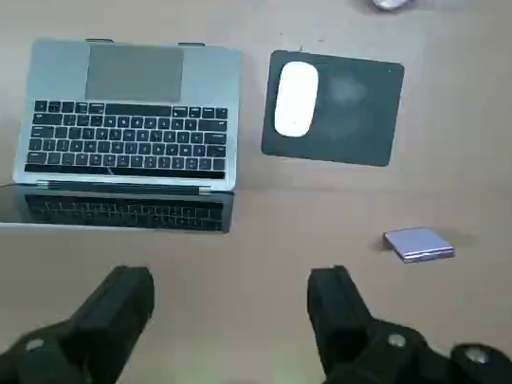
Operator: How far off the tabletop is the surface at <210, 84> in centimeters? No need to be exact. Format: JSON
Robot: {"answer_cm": 4}
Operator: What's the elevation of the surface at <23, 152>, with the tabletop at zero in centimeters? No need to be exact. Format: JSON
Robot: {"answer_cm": 7}
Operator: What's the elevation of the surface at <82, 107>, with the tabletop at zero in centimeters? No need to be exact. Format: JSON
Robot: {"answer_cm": 6}
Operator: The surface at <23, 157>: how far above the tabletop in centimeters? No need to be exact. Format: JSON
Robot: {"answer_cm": 8}
